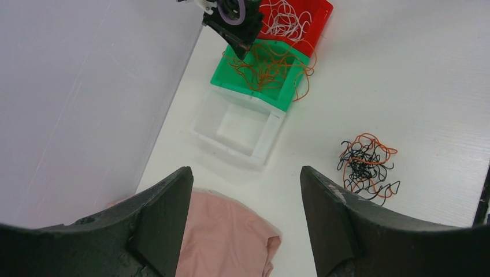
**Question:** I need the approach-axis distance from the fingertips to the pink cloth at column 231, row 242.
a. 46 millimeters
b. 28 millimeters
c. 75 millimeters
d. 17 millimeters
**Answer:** c. 75 millimeters

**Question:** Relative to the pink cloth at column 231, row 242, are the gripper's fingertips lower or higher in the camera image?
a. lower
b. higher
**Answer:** b. higher

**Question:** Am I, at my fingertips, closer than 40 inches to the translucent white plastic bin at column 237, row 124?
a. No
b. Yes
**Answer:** b. Yes

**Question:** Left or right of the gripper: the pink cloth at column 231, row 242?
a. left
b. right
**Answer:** a. left

